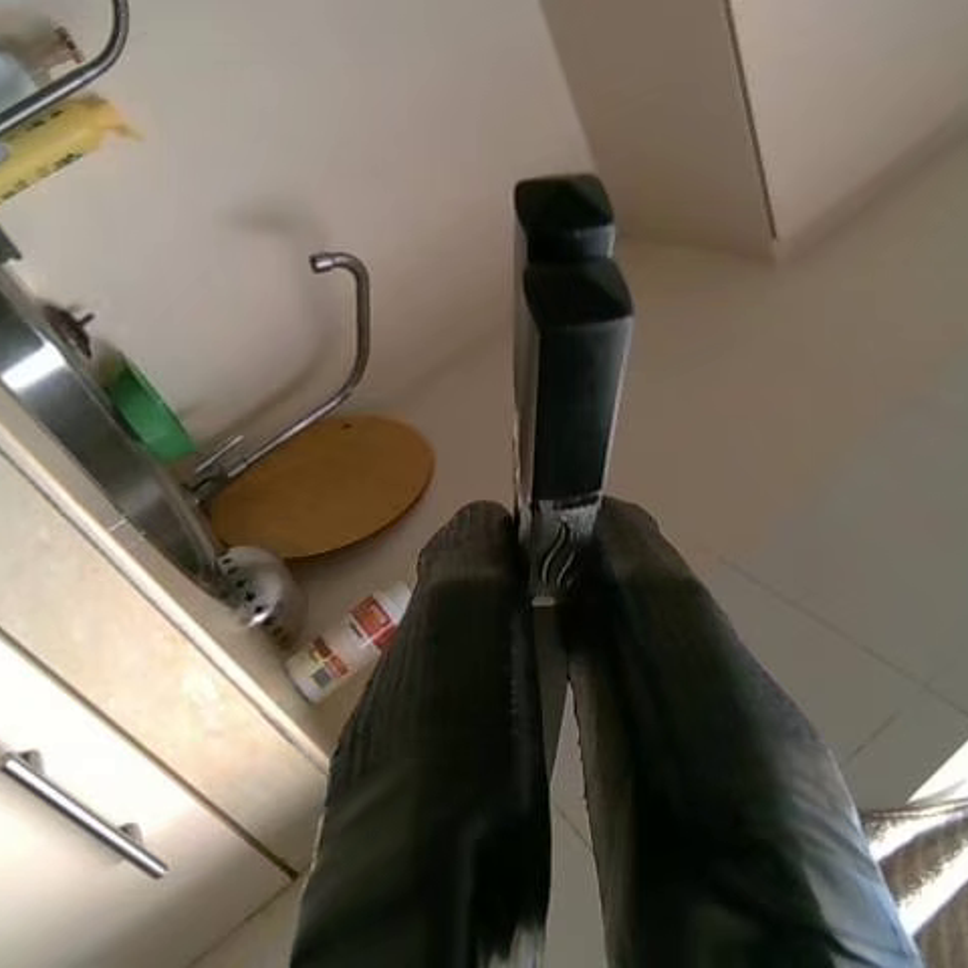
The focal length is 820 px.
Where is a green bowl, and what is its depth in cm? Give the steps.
Pixel: (136, 398)
Edge pixels: (117, 375), (178, 456)
Size in the image = sqrt((178 - 117)**2 + (456 - 375)**2) = 101 px
Physical size ~ 11.3 cm
Depth = focal length * physical size / size in the image = 820 * 11.3 / 101 = 91.7 cm
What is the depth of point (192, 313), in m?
0.97
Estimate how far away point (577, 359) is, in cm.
6.9
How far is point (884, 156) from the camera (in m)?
1.01
